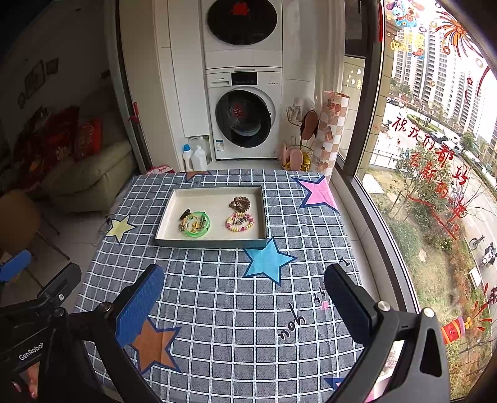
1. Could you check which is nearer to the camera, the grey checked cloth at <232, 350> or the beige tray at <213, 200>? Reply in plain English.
Between the grey checked cloth at <232, 350> and the beige tray at <213, 200>, the one more in the foreground is the grey checked cloth.
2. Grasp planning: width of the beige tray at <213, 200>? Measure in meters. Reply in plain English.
The span of the beige tray at <213, 200> from edge to edge is 0.302 meters.
